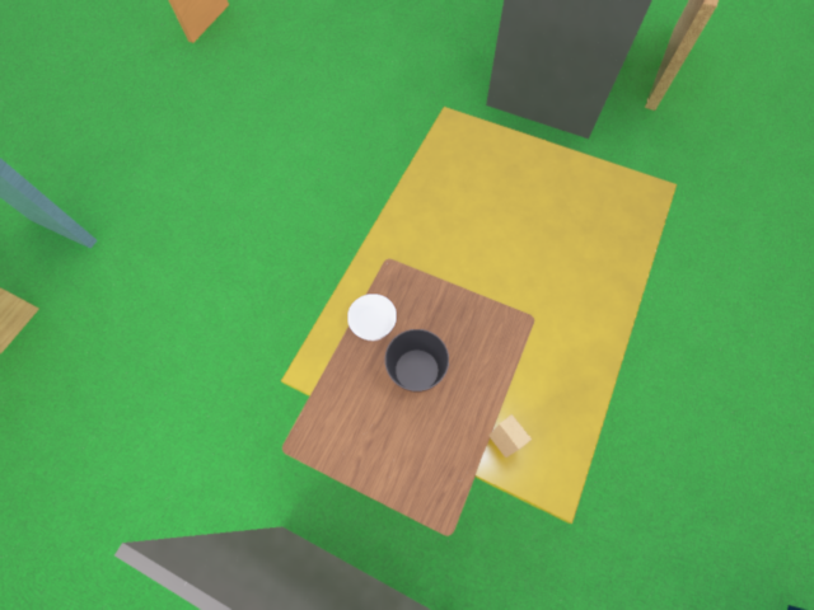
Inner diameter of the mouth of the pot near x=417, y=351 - 5.2 inches
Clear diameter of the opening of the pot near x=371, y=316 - 4.2 inches
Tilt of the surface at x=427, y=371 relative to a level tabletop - 0 deg
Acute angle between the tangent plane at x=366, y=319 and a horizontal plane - 1 deg
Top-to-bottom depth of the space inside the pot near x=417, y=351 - 3.3 inches
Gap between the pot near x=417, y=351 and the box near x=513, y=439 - 5.6 inches
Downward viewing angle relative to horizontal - 66 deg
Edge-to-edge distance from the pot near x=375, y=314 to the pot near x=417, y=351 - 1.5 inches
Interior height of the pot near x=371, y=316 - 1.7 inches
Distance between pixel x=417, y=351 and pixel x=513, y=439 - 12.2 inches
